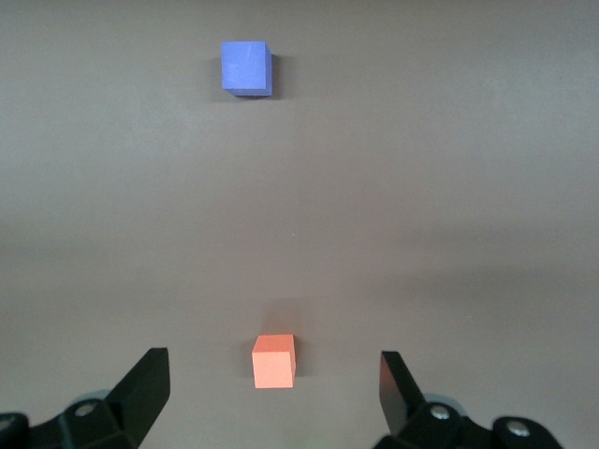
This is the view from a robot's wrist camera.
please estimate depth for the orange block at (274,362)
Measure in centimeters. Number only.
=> 57.1
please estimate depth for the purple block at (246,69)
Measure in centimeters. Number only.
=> 49.1
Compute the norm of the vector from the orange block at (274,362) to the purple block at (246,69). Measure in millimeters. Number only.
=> 437
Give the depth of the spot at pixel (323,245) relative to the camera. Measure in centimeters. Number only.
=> 58.7
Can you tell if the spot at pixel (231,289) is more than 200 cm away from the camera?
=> no
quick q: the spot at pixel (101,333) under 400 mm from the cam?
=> no
